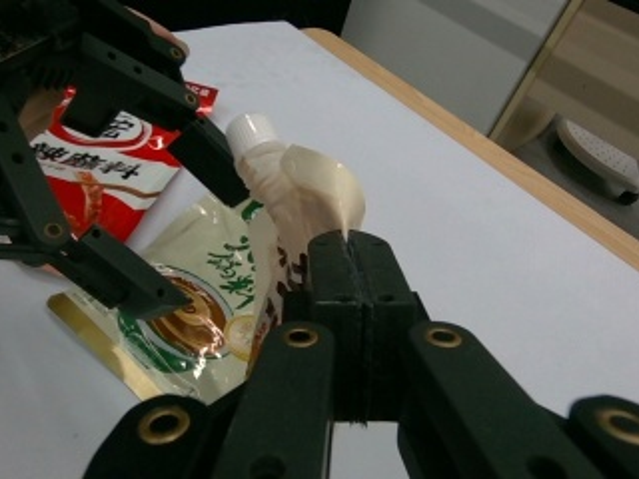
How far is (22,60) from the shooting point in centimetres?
13.6

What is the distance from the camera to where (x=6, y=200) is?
0.122 metres

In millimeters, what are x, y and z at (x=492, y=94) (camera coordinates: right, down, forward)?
(567, -476, 1437)

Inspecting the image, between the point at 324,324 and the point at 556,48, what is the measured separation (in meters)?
1.484

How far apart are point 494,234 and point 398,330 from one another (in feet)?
1.079

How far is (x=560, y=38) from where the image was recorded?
1.250 metres

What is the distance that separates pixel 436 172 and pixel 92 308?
1.053ft

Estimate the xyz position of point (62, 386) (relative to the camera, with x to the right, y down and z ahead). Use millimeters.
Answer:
(-129, 74, 213)

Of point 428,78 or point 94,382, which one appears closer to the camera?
point 94,382

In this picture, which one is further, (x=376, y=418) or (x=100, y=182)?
(x=100, y=182)

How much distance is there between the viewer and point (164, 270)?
255 mm

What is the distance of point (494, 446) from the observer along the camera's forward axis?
0.050 meters

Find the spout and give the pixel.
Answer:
[254,134]

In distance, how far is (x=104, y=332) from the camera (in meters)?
0.229

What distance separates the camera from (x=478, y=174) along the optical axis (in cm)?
44.0

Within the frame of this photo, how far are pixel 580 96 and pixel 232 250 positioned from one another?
135.2 centimetres

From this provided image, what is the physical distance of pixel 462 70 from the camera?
1.468 m

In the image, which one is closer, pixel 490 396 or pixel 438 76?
pixel 490 396
